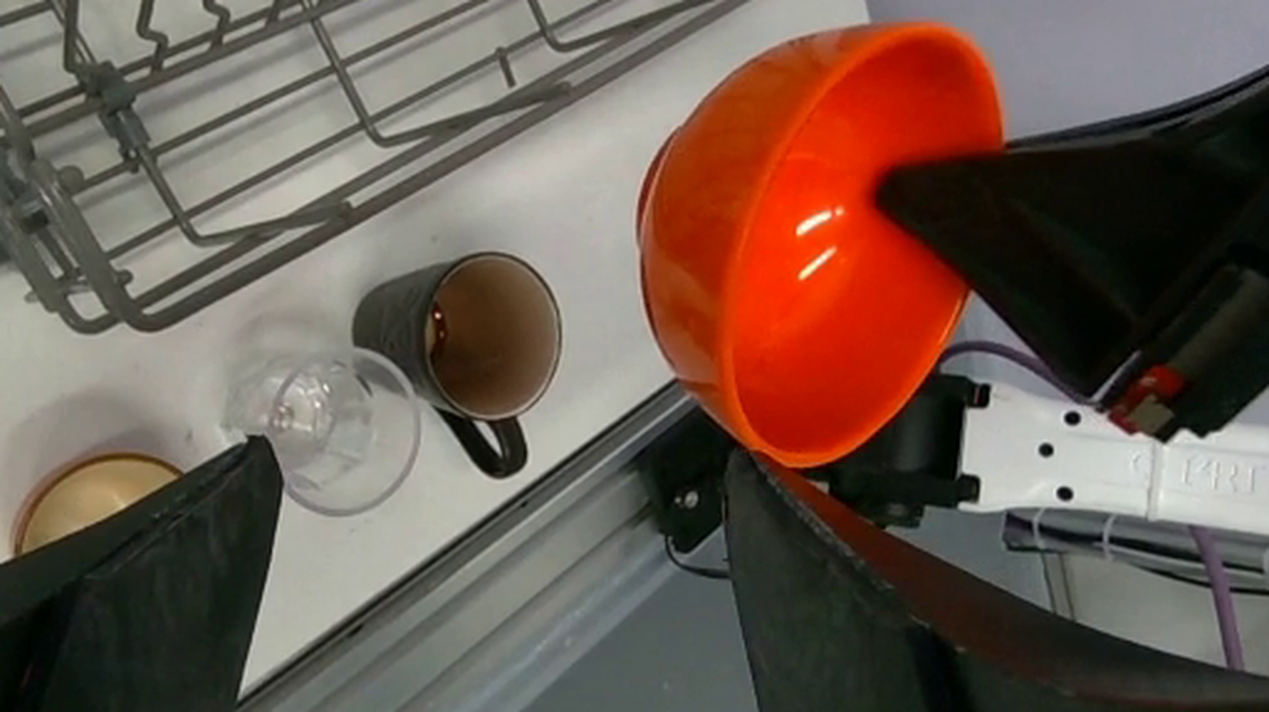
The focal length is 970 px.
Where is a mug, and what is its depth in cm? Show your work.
Location: (471, 325)
Edges: (426, 399), (543, 282)
Size in the image = √((543 - 426)² + (399 - 282)²) = 165 px
Actual size ≈ 7.1 cm
Distance = focal length × actual size / size in the image = 970 × 7.1 / 165 = 41.7 cm
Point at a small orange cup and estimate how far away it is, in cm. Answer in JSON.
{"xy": [800, 312], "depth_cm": 28.3}
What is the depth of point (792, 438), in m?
0.248
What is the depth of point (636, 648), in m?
0.556
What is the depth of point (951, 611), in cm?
8.4
